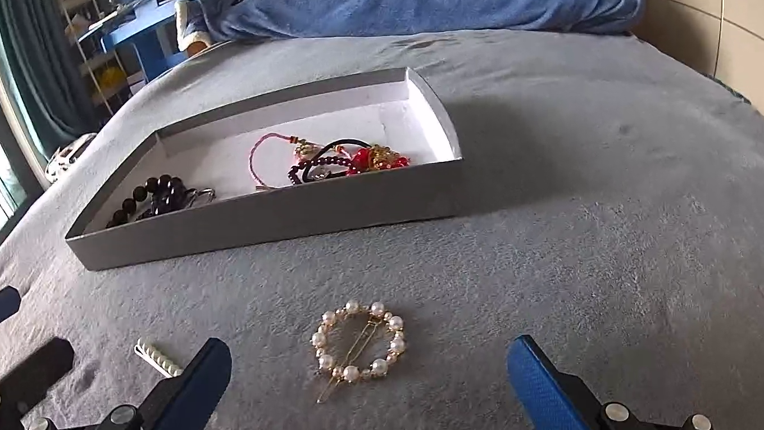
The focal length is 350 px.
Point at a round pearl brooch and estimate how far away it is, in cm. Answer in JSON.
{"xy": [343, 371], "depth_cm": 13.1}
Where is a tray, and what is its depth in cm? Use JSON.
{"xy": [390, 107], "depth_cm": 31.5}
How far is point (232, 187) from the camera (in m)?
0.261
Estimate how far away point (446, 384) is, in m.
0.125
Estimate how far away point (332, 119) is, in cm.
31.8
